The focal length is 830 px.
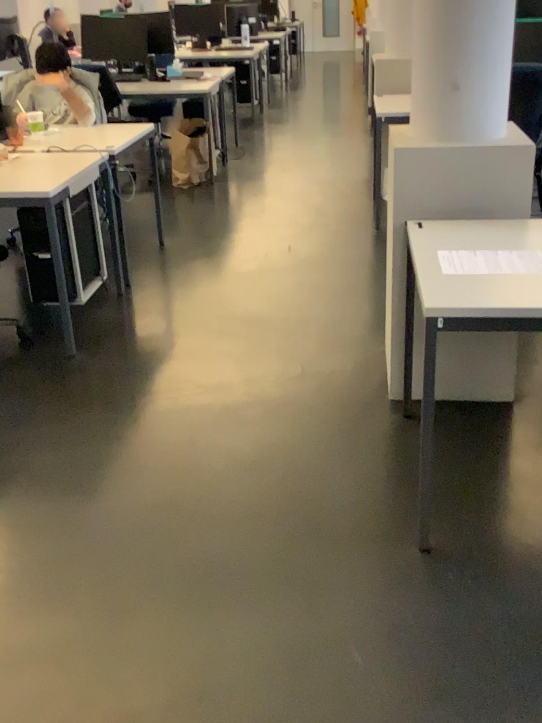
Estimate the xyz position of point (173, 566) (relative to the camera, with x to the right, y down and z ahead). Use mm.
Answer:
(-268, 562, 2321)

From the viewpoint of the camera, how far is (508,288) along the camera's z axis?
2.13 m

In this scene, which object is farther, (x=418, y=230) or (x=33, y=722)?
(x=418, y=230)

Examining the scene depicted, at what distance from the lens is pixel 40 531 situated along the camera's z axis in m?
2.50

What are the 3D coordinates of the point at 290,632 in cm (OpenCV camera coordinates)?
(5, 66, 206)

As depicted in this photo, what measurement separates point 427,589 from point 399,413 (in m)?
0.90

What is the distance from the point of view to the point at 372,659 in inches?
77.6

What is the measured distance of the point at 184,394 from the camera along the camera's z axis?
3.28 metres

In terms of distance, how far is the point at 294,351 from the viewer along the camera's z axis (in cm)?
361

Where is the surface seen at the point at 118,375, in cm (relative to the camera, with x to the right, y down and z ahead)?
(-63, 5, 346)

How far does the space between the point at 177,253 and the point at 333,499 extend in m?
2.73

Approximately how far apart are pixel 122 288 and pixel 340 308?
1.13 m

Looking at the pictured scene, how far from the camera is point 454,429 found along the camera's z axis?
9.63ft

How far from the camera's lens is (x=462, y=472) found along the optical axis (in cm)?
268

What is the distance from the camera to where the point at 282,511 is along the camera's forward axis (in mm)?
2535

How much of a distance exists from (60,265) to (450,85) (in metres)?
1.87

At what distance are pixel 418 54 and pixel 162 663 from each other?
204 cm

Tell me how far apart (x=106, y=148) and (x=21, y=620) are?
2.73m

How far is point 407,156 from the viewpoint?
2.78 m
